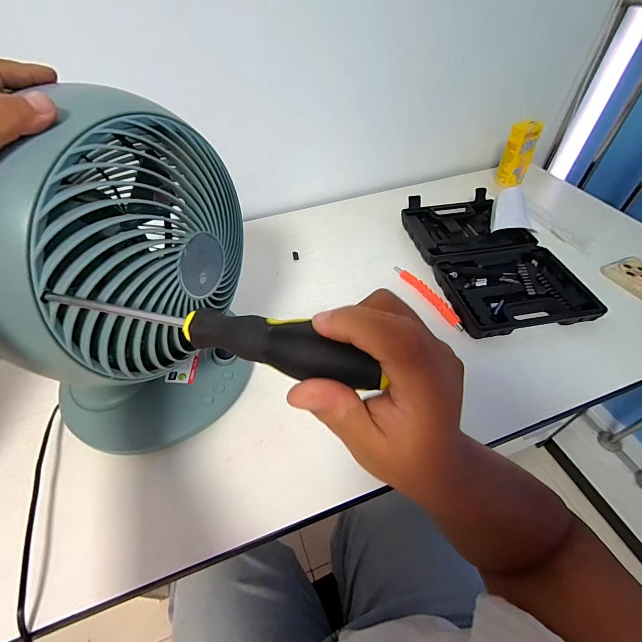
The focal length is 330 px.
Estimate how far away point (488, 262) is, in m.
0.588
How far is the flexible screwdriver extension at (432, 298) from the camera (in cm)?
55.8
